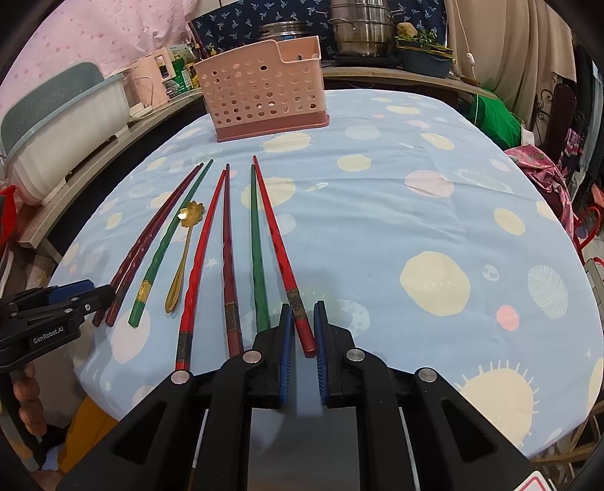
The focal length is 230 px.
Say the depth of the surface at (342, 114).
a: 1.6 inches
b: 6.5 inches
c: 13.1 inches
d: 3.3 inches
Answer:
c
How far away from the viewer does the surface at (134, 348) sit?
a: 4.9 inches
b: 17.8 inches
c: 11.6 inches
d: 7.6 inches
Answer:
a
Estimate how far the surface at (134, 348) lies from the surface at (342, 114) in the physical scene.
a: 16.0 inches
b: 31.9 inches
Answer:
a
